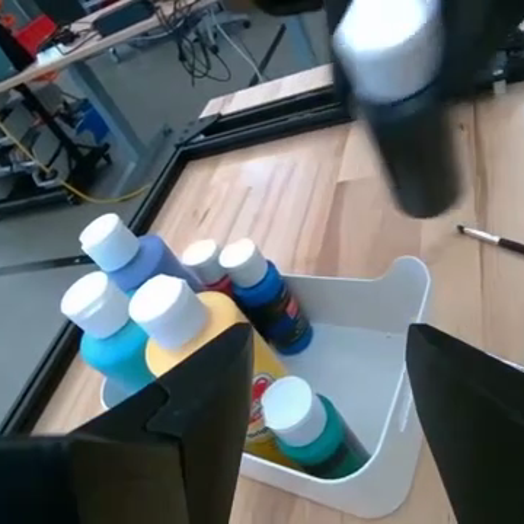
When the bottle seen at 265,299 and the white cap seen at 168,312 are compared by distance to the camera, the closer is the white cap.
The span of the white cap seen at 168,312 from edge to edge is 1.3 inches.
